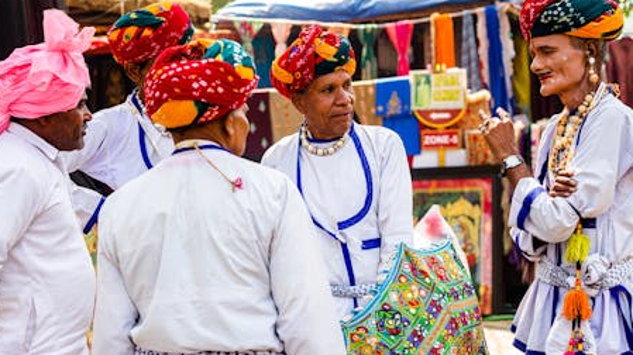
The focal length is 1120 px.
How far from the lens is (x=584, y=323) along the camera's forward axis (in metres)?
4.11

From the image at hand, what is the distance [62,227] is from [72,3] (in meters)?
5.10

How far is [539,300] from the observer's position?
4.33 m

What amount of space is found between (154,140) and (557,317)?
173 cm

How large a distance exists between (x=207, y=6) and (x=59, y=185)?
661 centimetres

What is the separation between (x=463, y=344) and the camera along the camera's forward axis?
3807 millimetres

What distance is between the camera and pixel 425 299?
3781 millimetres

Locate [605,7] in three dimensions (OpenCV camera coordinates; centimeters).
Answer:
(107, -63, 420)

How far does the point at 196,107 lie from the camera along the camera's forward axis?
2870 mm

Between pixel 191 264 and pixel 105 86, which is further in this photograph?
pixel 105 86

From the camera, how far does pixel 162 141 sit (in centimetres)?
454

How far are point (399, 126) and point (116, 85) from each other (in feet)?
9.47

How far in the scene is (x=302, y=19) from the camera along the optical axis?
12.7 metres

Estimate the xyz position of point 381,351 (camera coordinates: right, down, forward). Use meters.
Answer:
(0.22, 0.58, 3.70)

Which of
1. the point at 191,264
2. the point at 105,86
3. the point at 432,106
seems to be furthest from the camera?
the point at 432,106

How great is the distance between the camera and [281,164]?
4.50m

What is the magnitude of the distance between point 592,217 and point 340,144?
1002 mm

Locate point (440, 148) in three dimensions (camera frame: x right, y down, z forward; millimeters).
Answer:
(1120, -261, 10130)

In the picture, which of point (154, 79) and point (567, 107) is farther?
point (567, 107)

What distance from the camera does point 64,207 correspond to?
3.59 meters

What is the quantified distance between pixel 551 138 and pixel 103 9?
5048mm

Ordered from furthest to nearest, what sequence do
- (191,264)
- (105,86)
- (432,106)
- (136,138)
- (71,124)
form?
1. (432,106)
2. (105,86)
3. (136,138)
4. (71,124)
5. (191,264)

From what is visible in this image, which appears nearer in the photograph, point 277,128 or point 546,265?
point 546,265
